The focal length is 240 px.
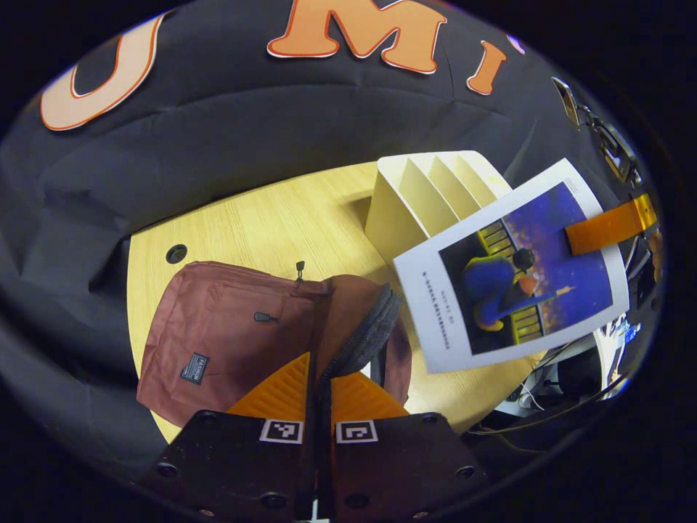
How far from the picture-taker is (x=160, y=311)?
0.842 ft

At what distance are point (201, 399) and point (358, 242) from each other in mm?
443

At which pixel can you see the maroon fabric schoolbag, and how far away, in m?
[227,330], 0.287 m

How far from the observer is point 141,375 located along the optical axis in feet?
0.637

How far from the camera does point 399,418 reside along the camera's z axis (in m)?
0.068

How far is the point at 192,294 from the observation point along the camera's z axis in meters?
0.288

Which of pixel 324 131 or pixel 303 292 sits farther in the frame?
pixel 324 131

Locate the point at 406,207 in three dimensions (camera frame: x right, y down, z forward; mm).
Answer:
(92, -94, 342)

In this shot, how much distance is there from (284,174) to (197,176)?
22.2 cm

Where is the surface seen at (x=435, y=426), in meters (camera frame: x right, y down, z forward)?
(0.036, 0.068, 0.061)

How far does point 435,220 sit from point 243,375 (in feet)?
1.412

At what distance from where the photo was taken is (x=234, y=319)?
11.73 inches

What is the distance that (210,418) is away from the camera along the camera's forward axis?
54 millimetres

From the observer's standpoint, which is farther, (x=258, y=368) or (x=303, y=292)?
(x=303, y=292)

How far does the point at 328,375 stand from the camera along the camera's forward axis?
108 mm

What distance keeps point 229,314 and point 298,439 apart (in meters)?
0.292

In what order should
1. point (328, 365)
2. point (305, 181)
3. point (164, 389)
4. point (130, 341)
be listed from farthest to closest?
1. point (305, 181)
2. point (130, 341)
3. point (164, 389)
4. point (328, 365)

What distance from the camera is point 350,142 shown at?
0.519 metres
